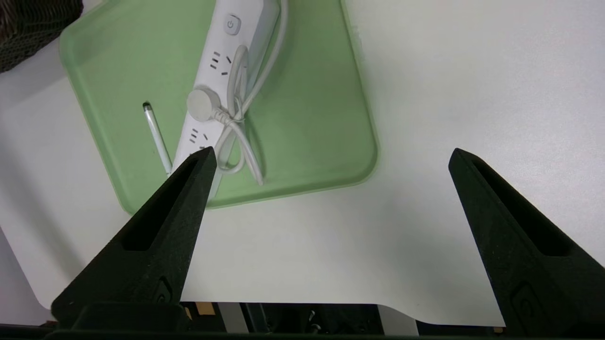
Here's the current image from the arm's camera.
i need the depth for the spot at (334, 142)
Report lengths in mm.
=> About 306 mm from the camera.
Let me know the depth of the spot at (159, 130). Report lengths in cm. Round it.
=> It's about 39 cm away.
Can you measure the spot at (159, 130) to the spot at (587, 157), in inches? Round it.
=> roughly 17 in
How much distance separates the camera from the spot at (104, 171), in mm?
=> About 460 mm.
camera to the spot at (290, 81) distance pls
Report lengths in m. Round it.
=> The spot at (290, 81) sits about 0.31 m away.
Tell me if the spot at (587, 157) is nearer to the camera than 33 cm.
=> Yes
